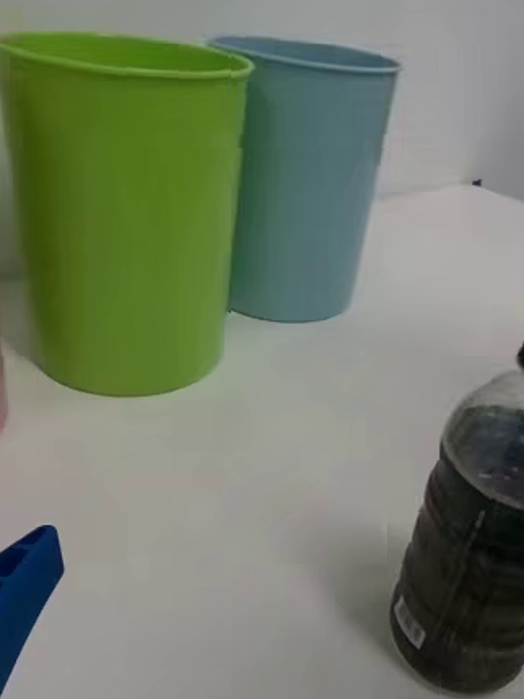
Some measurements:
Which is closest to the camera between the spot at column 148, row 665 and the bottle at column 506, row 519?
The bottle at column 506, row 519 is in front.

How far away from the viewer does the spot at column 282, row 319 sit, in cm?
Maybe 58.9 cm.

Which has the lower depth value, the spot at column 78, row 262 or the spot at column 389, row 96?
The spot at column 78, row 262 is the nearer one.

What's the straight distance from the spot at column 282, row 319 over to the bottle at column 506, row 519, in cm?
It comes to 37.3 cm.

